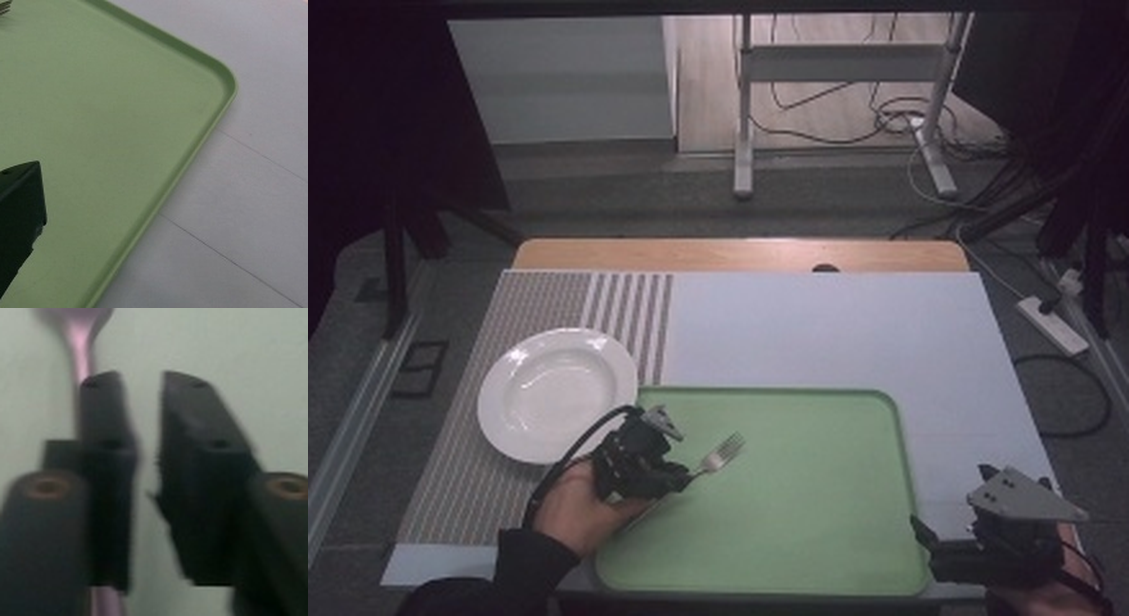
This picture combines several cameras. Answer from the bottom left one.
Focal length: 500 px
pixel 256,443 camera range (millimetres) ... 147
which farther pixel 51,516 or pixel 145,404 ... pixel 145,404
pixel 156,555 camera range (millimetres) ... 134
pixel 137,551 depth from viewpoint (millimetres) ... 133
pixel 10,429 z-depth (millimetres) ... 129
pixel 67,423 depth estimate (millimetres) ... 133
